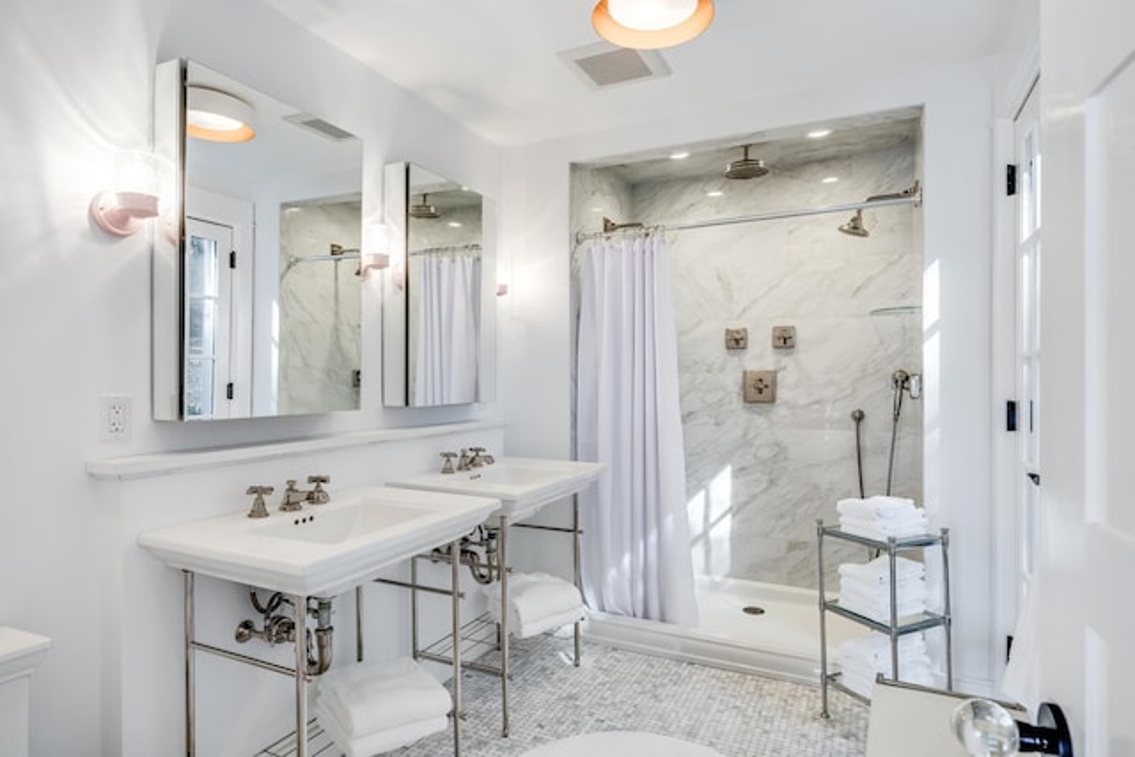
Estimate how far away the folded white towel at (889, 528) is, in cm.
231.6
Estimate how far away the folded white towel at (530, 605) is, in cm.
257.0
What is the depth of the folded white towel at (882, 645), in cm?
233.6
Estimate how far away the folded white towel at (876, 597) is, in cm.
235.0
